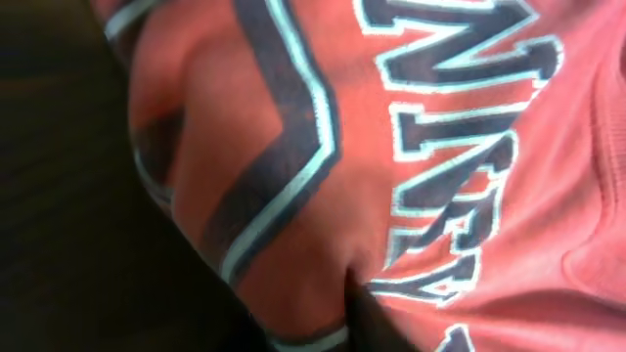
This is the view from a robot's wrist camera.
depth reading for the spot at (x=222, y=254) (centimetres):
8.1
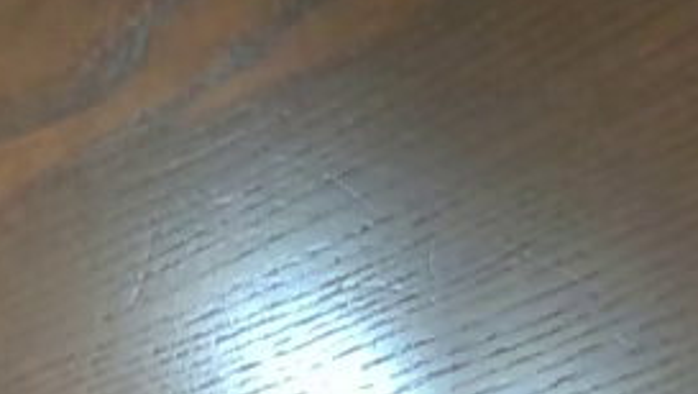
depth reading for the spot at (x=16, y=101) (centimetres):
20.4
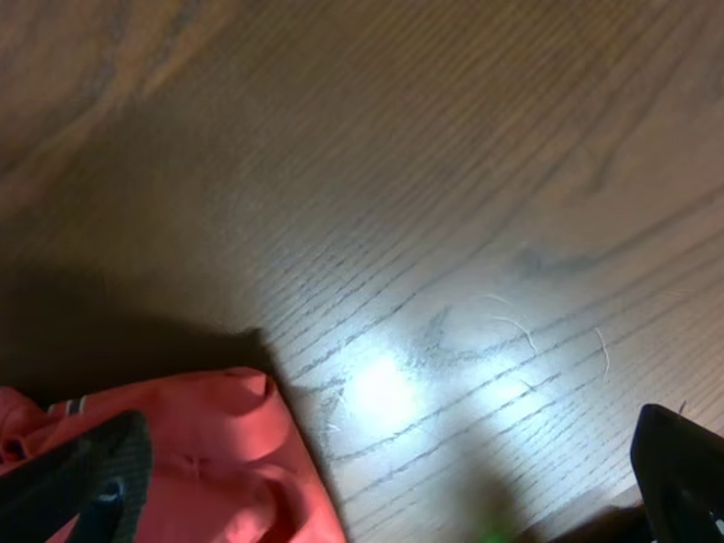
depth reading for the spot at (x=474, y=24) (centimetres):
22.8
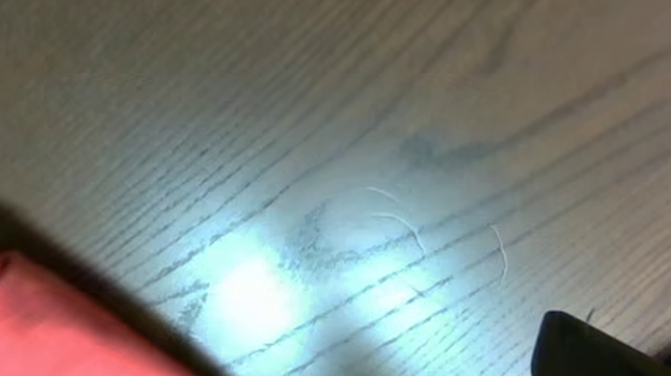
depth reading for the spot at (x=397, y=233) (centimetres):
29.0
